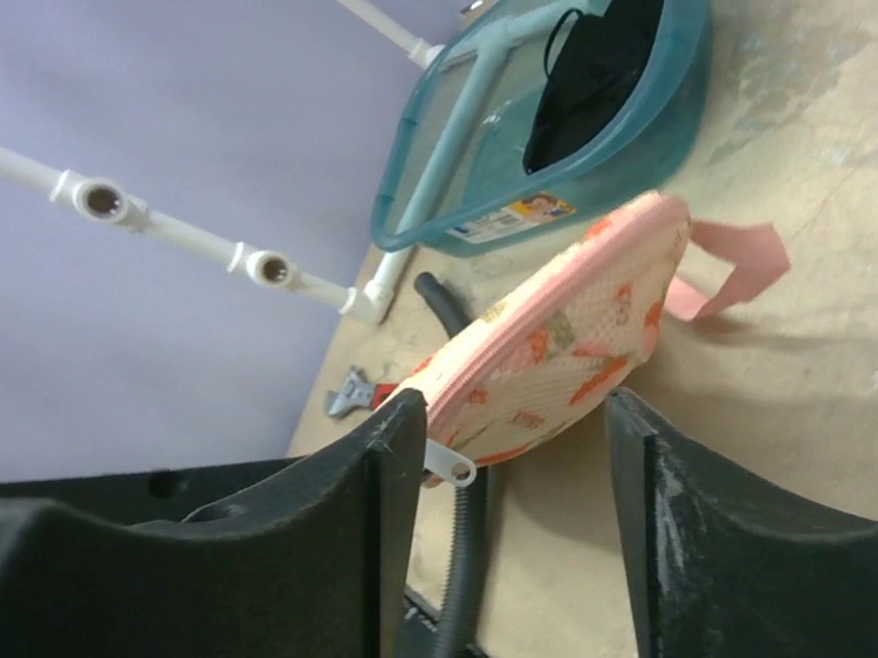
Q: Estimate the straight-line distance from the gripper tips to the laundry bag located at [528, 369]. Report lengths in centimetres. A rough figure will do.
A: about 2 cm
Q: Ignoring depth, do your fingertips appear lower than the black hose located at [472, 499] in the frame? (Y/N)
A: N
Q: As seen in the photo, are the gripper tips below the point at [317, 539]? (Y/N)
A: N
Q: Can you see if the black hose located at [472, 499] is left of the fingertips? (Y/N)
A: Y
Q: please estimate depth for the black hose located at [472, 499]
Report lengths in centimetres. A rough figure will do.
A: about 44 cm
